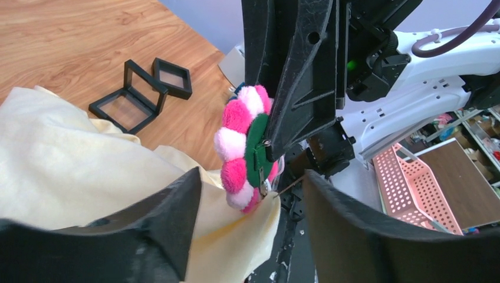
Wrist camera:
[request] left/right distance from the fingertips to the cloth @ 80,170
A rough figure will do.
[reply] 13 cm to the left.
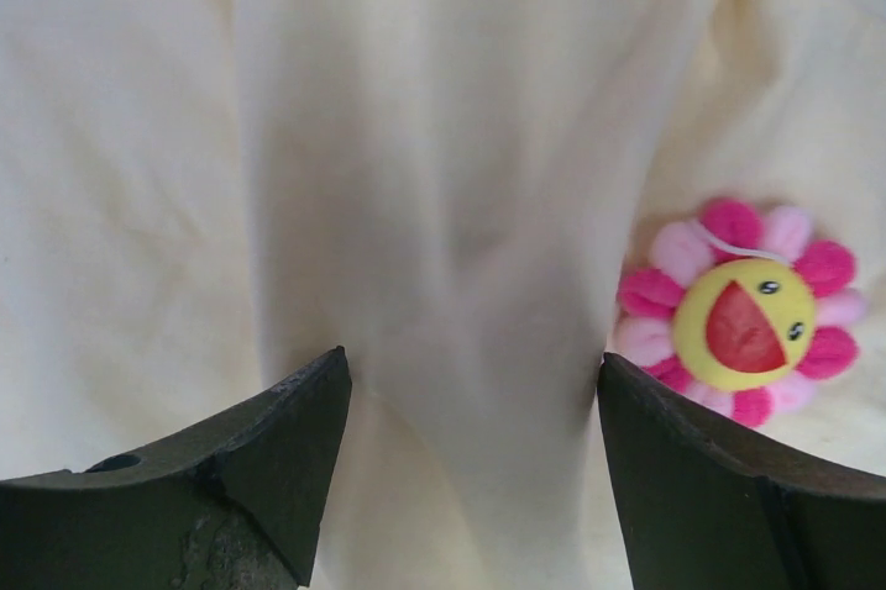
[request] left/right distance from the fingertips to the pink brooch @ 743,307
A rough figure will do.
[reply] 7 cm to the right.
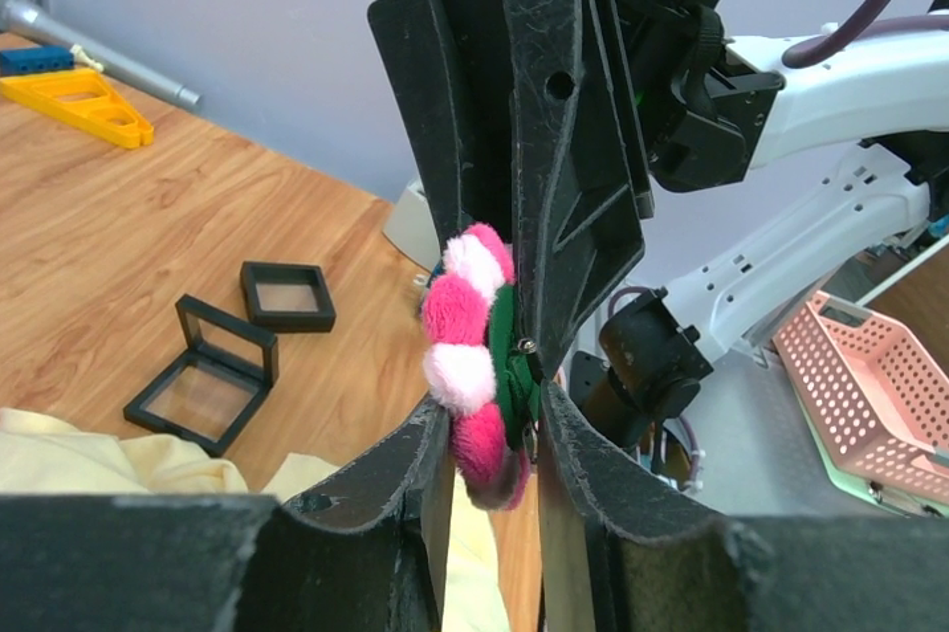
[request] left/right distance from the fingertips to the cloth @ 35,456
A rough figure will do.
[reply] 21 cm to the left.
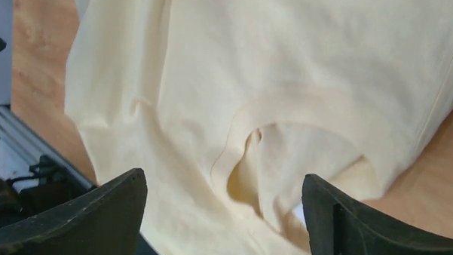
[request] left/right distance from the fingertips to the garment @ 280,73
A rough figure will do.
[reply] 4 cm to the right.
